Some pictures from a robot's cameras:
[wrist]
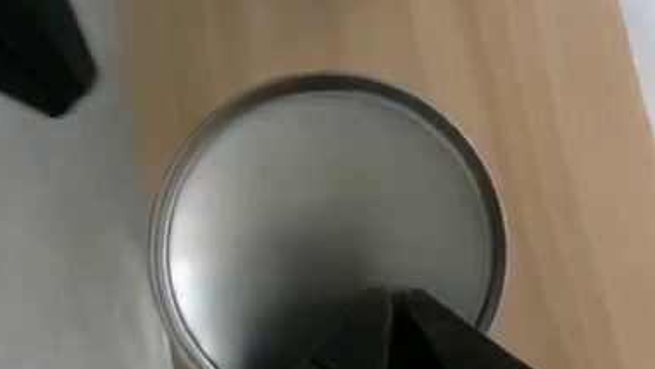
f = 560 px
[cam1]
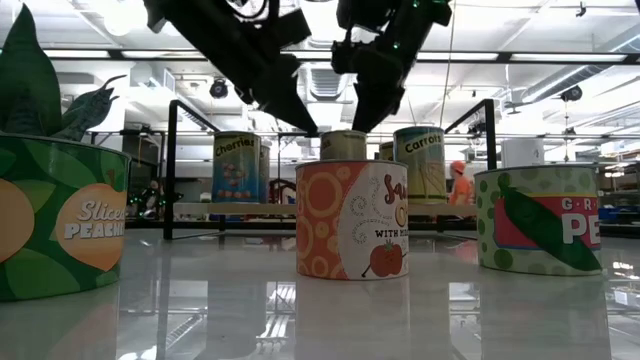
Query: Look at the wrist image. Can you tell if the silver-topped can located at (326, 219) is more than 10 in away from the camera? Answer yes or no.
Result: no
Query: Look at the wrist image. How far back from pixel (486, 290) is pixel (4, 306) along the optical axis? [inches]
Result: 5
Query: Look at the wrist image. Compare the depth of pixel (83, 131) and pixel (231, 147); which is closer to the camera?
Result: pixel (231, 147)
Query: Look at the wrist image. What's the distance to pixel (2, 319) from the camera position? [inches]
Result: 9
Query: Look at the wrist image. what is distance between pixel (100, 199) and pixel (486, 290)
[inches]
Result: 7
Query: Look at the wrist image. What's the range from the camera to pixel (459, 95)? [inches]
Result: 8
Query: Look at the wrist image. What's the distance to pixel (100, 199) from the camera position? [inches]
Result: 9
